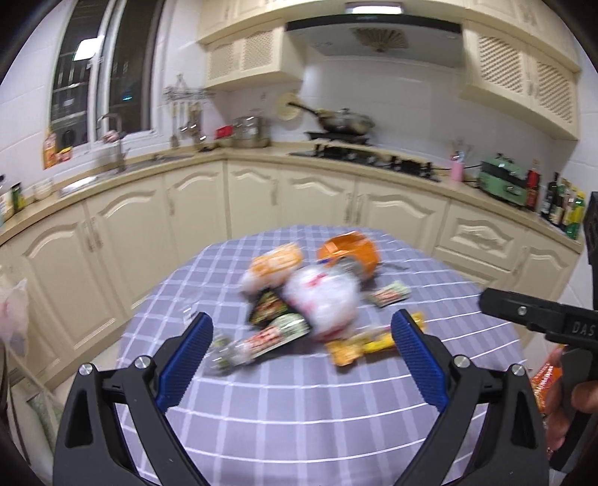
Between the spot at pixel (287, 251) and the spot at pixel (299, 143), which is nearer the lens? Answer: the spot at pixel (287, 251)
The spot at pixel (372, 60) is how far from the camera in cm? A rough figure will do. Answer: around 107 cm
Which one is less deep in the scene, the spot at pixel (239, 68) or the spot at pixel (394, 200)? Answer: the spot at pixel (394, 200)
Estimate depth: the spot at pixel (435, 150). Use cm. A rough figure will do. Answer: around 115 cm
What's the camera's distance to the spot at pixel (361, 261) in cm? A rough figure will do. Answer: around 31 cm
